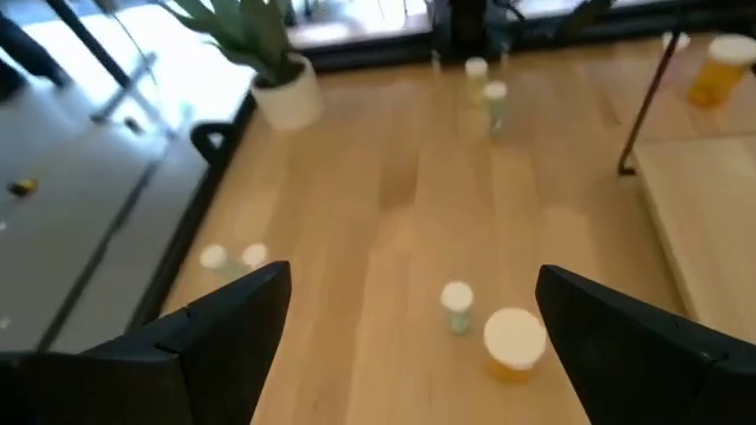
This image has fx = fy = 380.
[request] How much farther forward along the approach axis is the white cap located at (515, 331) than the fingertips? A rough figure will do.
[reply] About 15 cm.
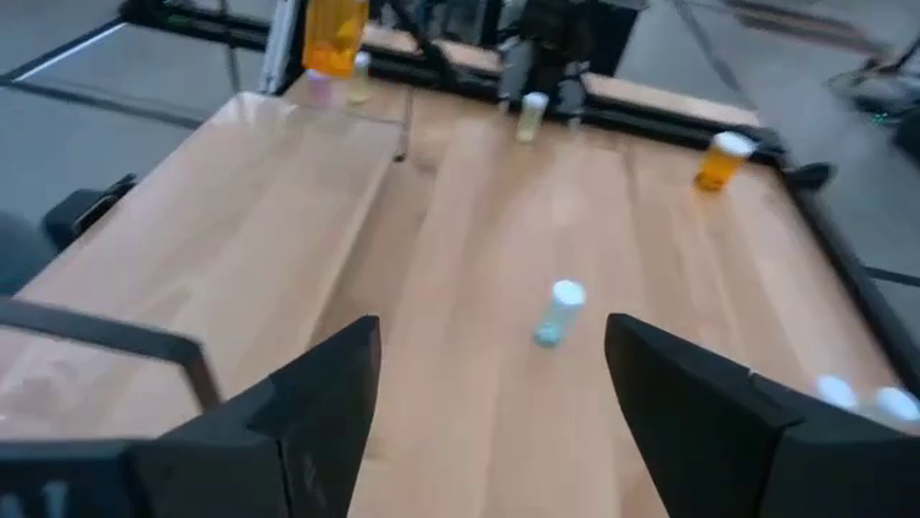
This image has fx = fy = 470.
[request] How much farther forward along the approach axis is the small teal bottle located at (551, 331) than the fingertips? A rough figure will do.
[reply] About 26 cm.
